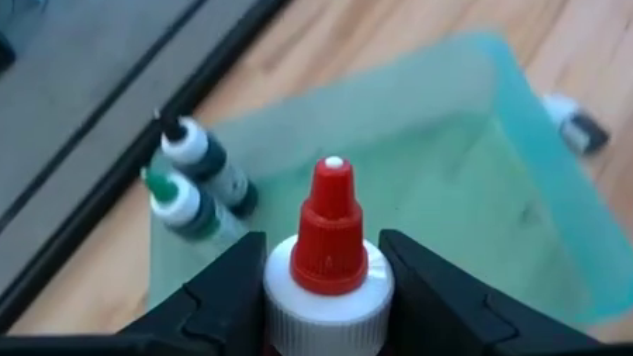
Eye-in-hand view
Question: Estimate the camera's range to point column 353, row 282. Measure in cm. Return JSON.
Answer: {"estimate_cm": 8.6}

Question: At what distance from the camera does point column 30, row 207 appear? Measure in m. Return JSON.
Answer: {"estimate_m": 1.723}

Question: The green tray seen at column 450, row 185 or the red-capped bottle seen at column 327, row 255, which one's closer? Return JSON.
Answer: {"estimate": "red-capped bottle"}

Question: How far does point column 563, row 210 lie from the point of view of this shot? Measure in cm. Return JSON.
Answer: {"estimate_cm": 27.2}

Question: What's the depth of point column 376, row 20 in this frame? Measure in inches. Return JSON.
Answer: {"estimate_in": 16.8}

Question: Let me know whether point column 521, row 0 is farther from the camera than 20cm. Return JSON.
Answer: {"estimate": true}

